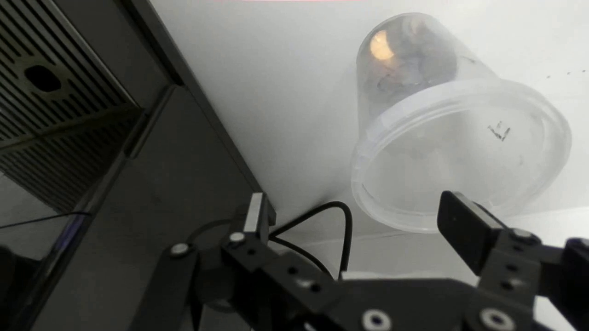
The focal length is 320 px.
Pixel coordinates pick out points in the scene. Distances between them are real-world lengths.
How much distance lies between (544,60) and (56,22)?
34.4 centimetres

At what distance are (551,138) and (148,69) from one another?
0.247 m

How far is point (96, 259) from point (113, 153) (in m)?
0.064

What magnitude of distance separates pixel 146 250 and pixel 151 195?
0.110 feet

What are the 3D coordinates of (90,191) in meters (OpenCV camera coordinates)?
(-0.102, 0.014, 0.161)

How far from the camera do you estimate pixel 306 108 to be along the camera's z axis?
29.9cm

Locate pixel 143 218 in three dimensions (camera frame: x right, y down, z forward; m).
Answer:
(-0.085, 0.031, 0.183)

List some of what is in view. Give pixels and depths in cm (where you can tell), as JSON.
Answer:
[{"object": "coffee maker", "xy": [198, 179], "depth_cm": 24.7}, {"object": "black cable", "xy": [347, 230]}]

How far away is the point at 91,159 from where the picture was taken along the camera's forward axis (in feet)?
0.808

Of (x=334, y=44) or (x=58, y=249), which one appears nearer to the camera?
(x=58, y=249)

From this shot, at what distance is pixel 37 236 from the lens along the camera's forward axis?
149 mm

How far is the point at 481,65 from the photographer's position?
0.166 m

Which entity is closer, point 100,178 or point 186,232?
point 100,178

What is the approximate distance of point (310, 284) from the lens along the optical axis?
0.085 meters

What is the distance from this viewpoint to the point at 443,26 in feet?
0.751

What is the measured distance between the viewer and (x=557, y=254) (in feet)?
0.353

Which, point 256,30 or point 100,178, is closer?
point 100,178

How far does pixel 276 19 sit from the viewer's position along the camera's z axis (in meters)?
0.242
